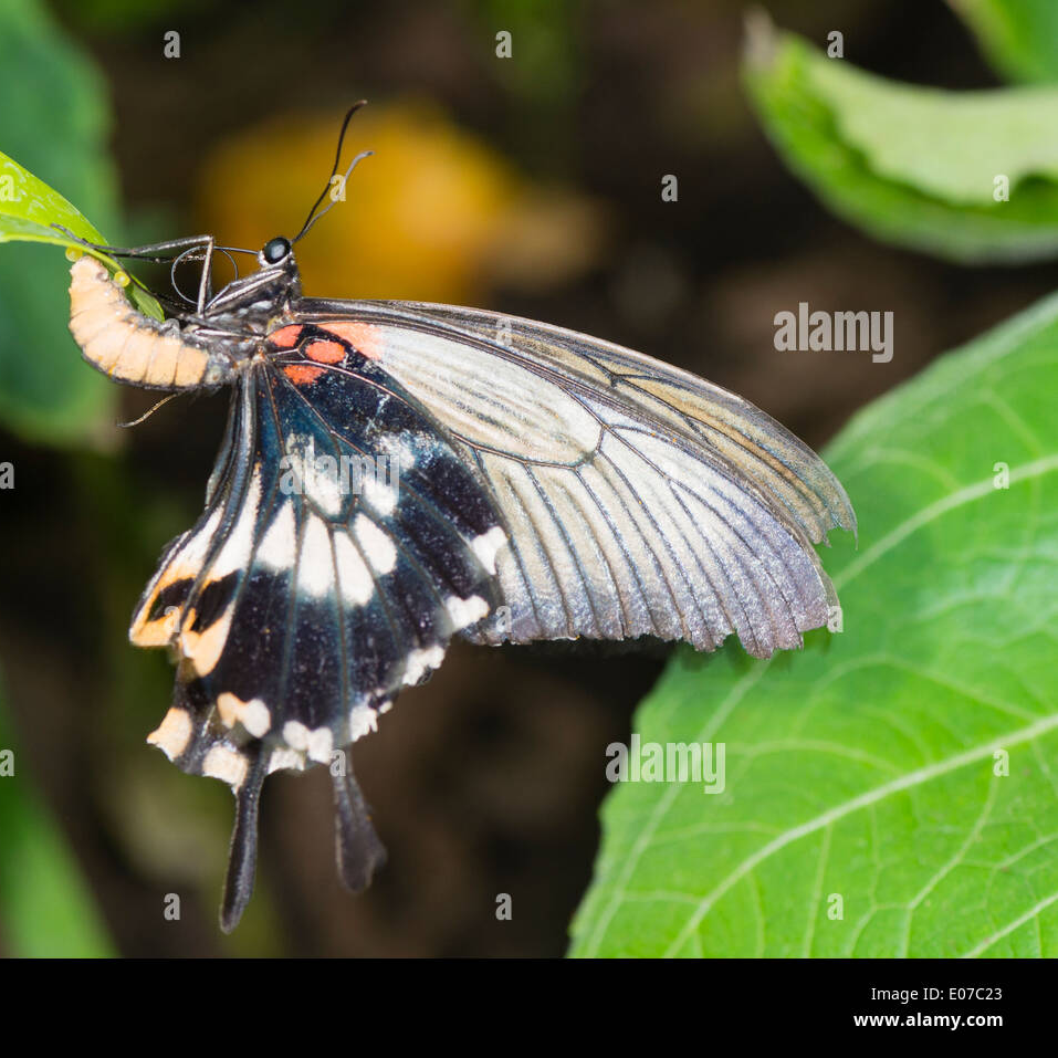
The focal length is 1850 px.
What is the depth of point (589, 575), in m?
0.229
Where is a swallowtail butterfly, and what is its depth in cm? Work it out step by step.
Location: (429, 512)
Edge pixels: (165, 552), (848, 506)
Apparent size = sqrt((848 - 165)**2 + (552 - 506)**2) = 685 px
Physical size ~ 8.6 cm
Depth = focal length * physical size / apparent size = 1850 * 8.6 / 685 = 23.2 cm
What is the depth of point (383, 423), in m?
0.242
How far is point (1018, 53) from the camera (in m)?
0.324
